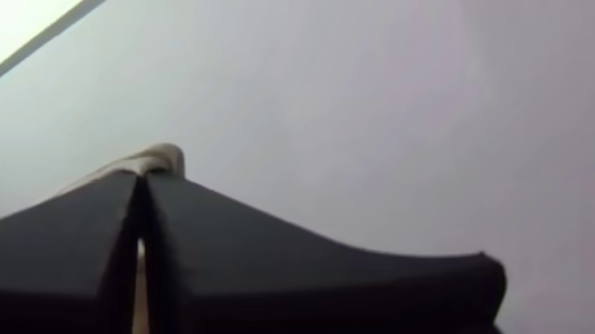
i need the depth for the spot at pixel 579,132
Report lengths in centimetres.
61.1 centimetres
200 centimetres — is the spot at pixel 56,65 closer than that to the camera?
Yes
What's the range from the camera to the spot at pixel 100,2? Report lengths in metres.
0.982 metres
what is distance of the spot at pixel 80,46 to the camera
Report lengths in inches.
39.5 inches
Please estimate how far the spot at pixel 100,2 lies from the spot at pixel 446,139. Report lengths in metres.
0.744 metres
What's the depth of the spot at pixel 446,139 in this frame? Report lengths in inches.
27.2 inches
